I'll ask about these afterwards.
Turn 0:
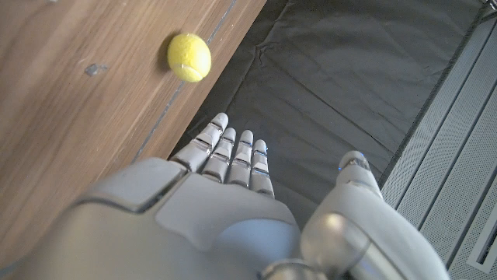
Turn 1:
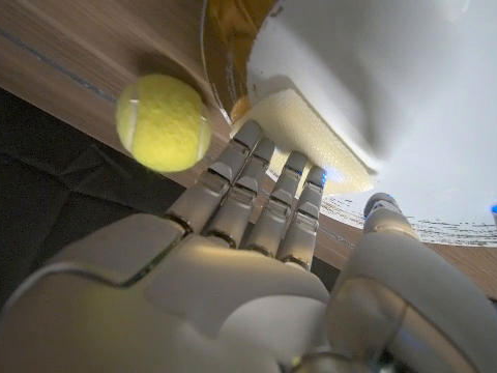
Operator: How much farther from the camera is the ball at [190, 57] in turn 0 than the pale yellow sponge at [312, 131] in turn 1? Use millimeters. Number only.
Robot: 118
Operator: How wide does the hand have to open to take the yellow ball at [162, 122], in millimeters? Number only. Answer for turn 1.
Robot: 57
